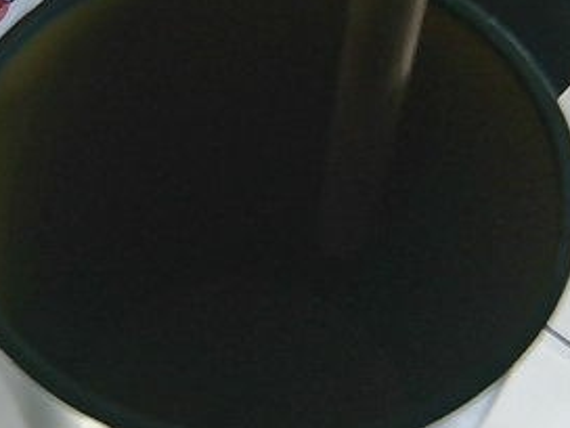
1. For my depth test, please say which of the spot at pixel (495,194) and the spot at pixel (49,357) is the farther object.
the spot at pixel (49,357)
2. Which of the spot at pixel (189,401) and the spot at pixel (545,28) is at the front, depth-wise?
the spot at pixel (189,401)
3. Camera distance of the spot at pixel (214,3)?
0.141 m
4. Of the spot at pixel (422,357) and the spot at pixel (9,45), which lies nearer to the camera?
the spot at pixel (9,45)
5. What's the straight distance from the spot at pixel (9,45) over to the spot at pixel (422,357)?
0.084 m
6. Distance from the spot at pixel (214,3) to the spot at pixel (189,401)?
0.071 m
